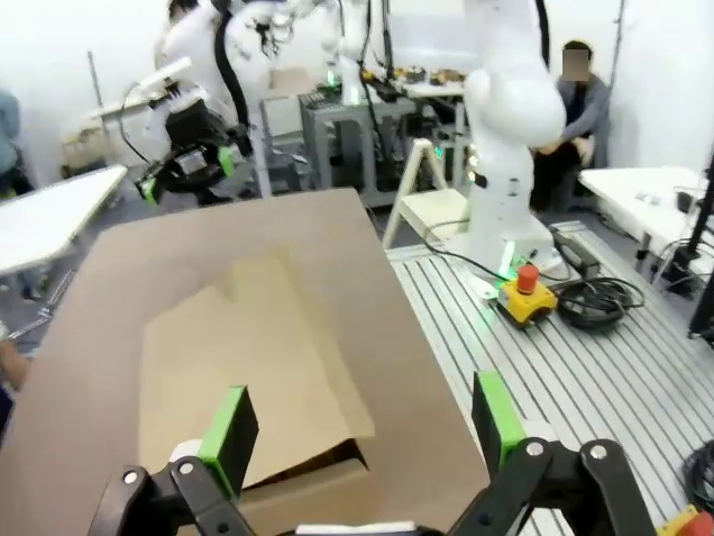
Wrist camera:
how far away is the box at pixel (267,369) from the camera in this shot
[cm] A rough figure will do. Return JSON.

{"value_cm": 34}

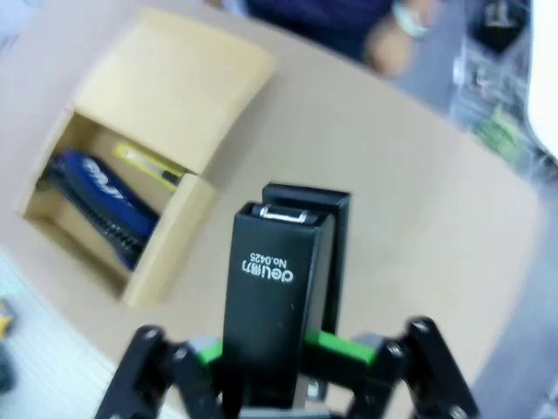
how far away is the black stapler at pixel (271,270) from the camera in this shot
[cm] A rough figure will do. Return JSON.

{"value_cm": 11}

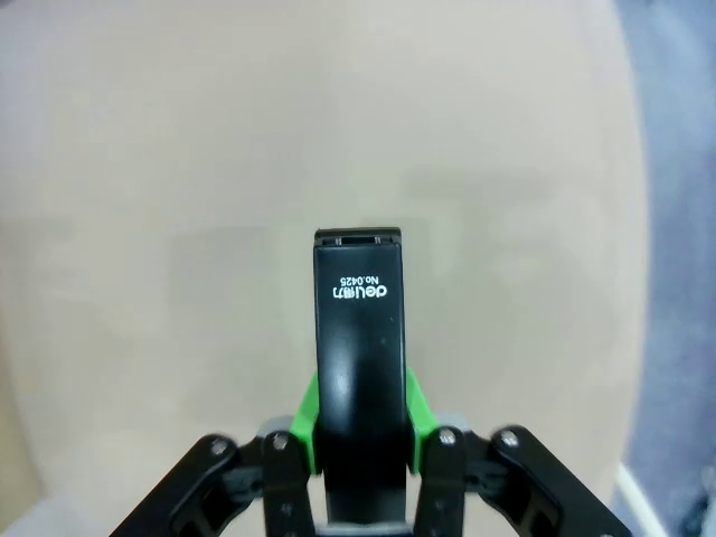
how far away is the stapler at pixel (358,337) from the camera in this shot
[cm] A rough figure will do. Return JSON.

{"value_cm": 12}

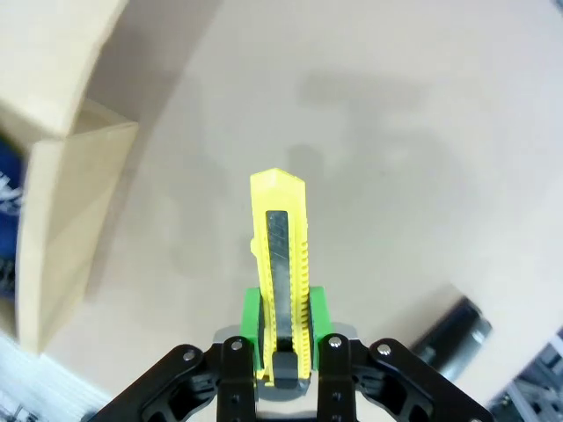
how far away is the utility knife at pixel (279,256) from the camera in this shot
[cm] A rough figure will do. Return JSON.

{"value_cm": 14}

